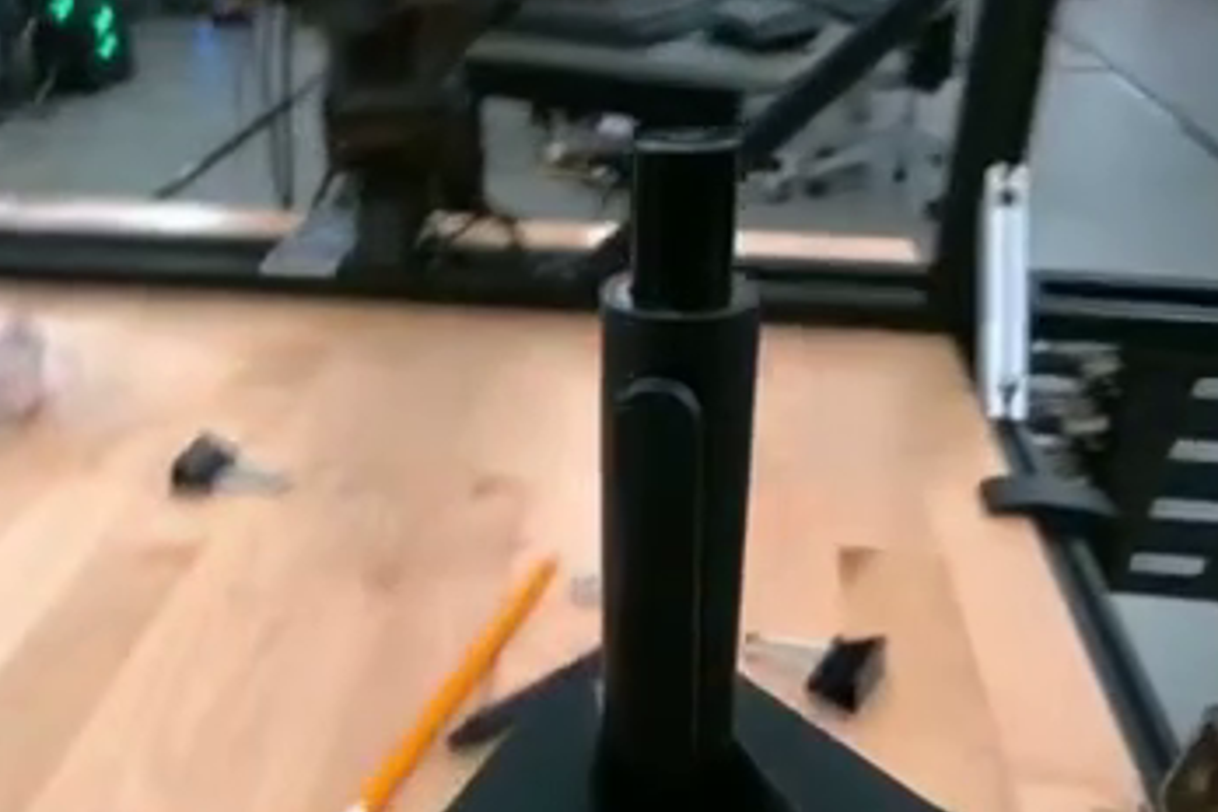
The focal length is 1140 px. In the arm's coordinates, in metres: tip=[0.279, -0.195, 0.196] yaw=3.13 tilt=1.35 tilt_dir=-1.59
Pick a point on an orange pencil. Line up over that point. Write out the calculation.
Orange pencil: pixel (470, 673)
Going straight down, the gripper lands at: (635, 713)
Gap right in the picture ~ -0.022 m
Gap up in the picture ~ 0.247 m
Picture right, in the arm's axes = (cos(yaw), sin(yaw)) = (cos(3.13), sin(3.13)) = (-1.000, 0.012)
Picture up, in the arm's axes = (-sin(yaw), cos(yaw)) = (-0.012, -1.000)
Move = gap right * picture right + gap up * picture up = -0.022 * (-1.000, 0.012) + 0.247 * (-0.012, -1.000) = (0.019, -0.247) m
Target = tip + move = (0.279, -0.195) + (0.019, -0.247) = (0.298, -0.442) m
Distance to move = sqrt(0.019**2 + (-0.247)**2) = 0.248 m
Lined up before moving (within 0.02 m)? 0.248 >= 0.02, so no
